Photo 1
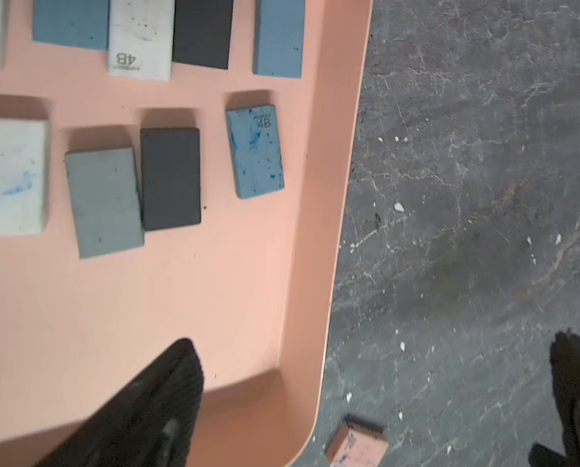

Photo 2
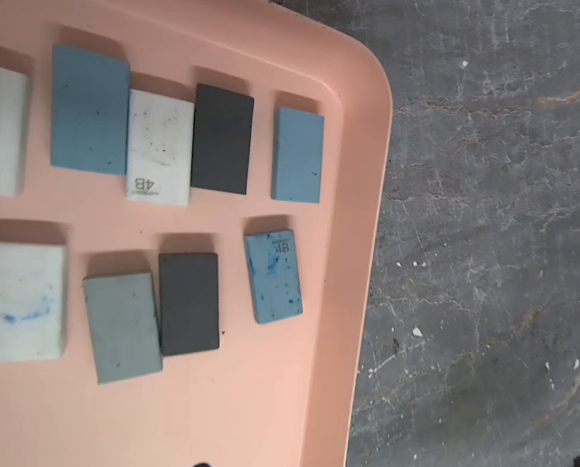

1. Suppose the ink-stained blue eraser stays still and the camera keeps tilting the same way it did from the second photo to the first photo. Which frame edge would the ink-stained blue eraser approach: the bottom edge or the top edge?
the top edge
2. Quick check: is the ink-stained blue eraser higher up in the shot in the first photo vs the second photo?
yes
